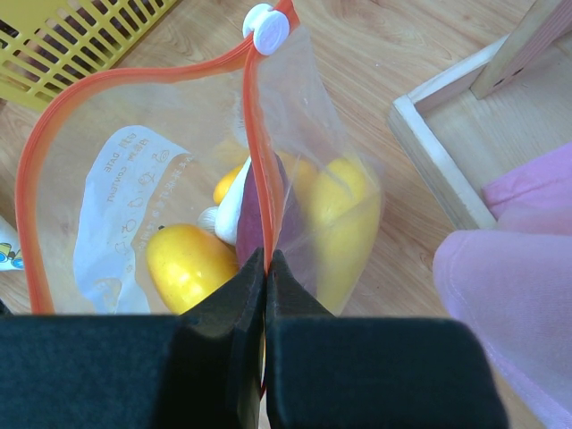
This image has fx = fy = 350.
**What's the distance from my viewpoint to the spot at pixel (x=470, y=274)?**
It's about 15.3 centimetres away.

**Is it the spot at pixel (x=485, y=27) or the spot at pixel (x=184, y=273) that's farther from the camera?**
the spot at pixel (x=485, y=27)

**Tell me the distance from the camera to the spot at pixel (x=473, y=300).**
15.3 centimetres or so.

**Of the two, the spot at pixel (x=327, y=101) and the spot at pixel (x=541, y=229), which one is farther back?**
The spot at pixel (x=327, y=101) is deeper.

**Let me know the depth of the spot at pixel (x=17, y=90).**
The spot at pixel (x=17, y=90) sits about 36.4 centimetres away.

